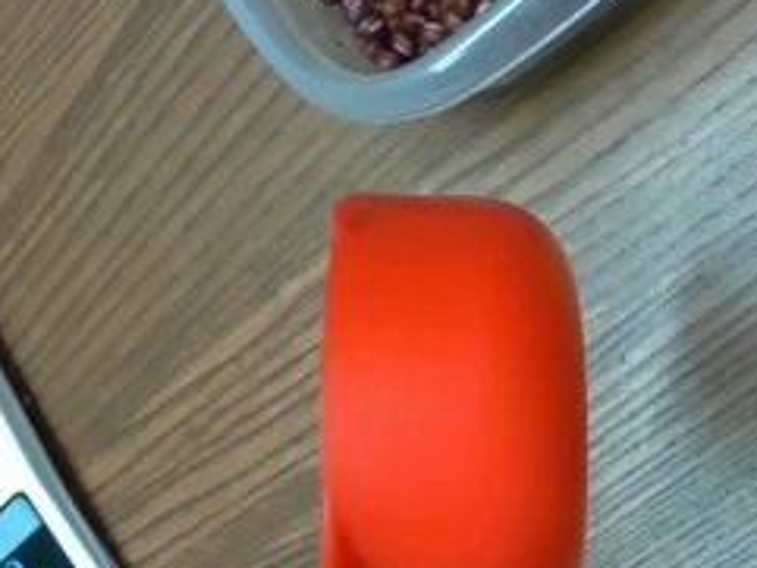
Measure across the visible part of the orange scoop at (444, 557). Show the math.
True size ≈ 2.5 cm
Endpoints: (323, 552), (580, 563)
Apparent size = √((580 - 323)² + (563 - 552)²) = 257 px
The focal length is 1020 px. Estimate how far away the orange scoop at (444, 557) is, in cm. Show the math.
Distance = focal length × true size / apparent size = 1020 × 2.5 / 257 = 9.9 cm
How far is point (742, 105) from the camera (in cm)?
26.5
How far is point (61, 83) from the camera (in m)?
0.377
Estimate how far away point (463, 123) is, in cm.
30.2
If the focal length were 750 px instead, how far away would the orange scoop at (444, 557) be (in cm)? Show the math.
Distance = focal length × true size / apparent size = 750 × 2.5 / 257 = 7.3 cm
